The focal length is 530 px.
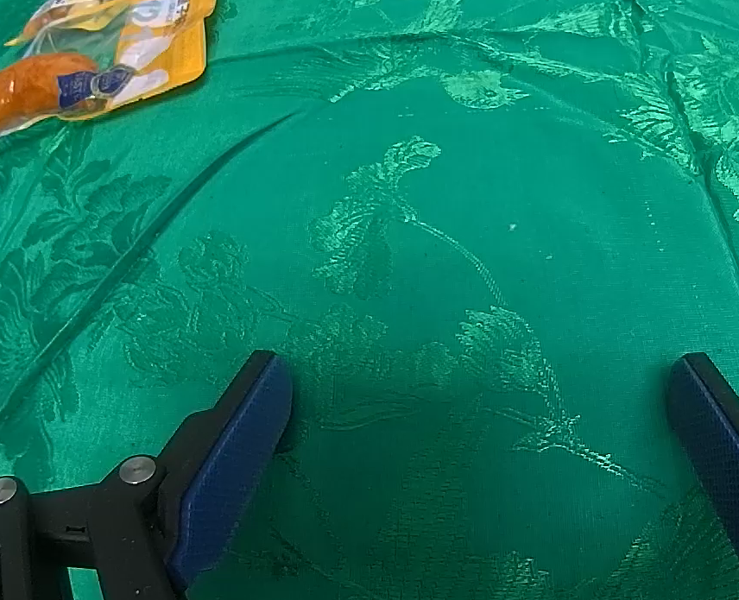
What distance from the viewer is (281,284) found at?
0.468 ft

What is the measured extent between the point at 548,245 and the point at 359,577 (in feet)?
0.31

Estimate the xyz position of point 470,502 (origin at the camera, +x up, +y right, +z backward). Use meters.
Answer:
(-0.044, 0.020, -0.108)

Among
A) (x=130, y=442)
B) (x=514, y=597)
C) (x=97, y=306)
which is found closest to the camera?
(x=514, y=597)

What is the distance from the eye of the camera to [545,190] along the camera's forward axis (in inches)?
5.59

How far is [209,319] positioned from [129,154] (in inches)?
3.31

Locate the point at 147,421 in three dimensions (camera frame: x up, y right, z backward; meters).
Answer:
(-0.033, -0.059, -0.130)

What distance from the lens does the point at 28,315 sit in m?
0.15

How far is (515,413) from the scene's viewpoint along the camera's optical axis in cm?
11.5

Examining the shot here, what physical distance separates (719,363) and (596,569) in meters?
0.06

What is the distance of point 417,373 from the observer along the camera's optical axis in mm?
124

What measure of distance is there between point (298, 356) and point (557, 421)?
0.06m

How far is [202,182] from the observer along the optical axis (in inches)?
6.57

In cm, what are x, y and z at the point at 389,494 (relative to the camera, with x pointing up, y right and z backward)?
(-4.3, 0.3, -11.2)

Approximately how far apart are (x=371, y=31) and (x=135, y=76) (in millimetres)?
103

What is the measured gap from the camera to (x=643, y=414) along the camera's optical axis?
0.354ft

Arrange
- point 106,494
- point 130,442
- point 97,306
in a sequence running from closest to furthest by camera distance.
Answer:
1. point 106,494
2. point 130,442
3. point 97,306

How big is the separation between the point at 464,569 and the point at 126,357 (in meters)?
0.10

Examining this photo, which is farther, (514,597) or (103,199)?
(103,199)

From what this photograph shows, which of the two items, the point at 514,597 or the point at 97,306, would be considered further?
the point at 97,306

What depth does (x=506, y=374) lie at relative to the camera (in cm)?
12.0

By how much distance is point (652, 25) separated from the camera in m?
0.17

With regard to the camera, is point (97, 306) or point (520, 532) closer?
point (520, 532)
